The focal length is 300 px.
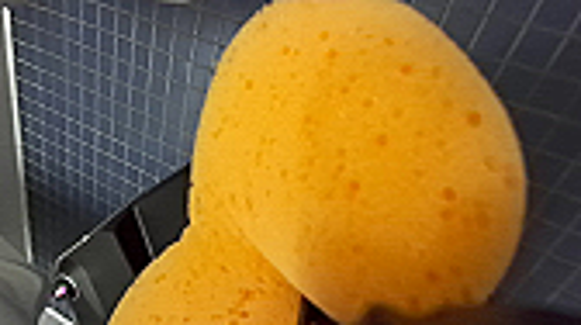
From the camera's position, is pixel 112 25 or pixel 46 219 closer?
pixel 112 25

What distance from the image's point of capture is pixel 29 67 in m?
0.809

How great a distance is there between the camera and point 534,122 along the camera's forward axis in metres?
0.450

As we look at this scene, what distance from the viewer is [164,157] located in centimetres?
74.5

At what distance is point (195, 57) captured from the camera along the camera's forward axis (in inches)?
24.30

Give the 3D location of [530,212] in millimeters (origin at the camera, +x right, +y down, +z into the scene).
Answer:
(407, 78, 491)

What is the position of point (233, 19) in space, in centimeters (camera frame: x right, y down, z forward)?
(-9.1, -27.3, 56.1)

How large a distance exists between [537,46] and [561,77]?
56 millimetres

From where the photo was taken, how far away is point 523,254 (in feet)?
1.701

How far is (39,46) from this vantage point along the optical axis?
30.24 inches

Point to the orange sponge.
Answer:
[364, 164]

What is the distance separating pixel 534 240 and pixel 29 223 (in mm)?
1455

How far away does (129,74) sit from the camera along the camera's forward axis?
0.695 m

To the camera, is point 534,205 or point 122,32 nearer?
point 534,205

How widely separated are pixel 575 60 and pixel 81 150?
42.01 inches

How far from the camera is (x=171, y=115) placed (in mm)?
692

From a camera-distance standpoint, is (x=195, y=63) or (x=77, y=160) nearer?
(x=195, y=63)

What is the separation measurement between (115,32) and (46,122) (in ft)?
1.309
